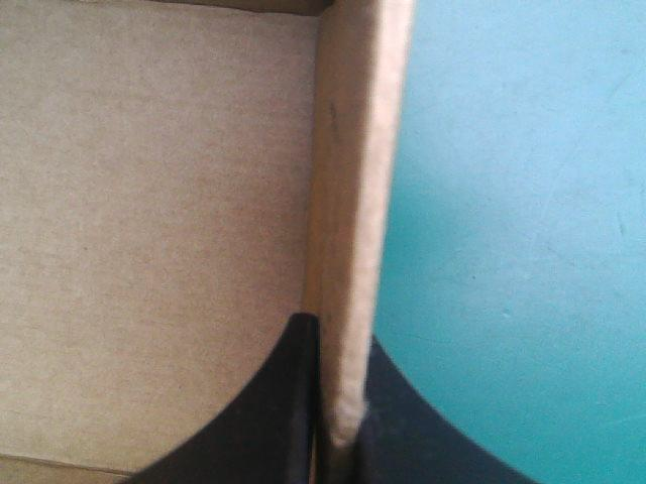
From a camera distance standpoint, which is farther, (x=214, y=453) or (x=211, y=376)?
(x=211, y=376)

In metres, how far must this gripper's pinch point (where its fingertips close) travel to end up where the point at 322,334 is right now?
0.020

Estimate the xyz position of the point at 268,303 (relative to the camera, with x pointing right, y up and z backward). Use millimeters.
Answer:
(-19, -30, -175)

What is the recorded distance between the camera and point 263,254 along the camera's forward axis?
0.560ft

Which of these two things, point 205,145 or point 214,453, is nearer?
point 214,453

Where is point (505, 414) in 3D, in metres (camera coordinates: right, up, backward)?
(0.066, -0.071, -0.181)

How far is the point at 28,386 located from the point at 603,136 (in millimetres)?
221

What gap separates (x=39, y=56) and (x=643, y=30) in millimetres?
186

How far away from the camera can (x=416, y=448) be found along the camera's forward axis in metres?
0.068

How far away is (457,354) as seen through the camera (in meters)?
0.177

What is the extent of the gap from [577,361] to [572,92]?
9.1 cm

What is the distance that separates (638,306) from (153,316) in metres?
0.166

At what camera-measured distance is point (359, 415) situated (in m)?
0.077

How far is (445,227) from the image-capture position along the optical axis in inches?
6.59

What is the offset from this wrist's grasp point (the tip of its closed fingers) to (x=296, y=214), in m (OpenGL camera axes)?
(-0.010, 0.034, -0.044)

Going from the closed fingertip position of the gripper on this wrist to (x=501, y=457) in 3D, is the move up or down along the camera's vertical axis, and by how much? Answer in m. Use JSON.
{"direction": "down", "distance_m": 0.056}

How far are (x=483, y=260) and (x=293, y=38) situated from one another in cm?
9.5

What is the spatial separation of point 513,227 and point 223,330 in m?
0.106

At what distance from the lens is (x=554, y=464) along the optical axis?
0.184 meters

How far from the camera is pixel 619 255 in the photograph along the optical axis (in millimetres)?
164

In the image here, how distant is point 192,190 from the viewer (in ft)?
0.549

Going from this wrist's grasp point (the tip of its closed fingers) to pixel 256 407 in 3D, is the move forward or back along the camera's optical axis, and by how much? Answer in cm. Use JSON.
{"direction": "back", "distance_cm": 4.4}

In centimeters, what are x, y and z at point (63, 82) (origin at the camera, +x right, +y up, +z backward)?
(-8.4, 4.4, -16.3)

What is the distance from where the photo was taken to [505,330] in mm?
173
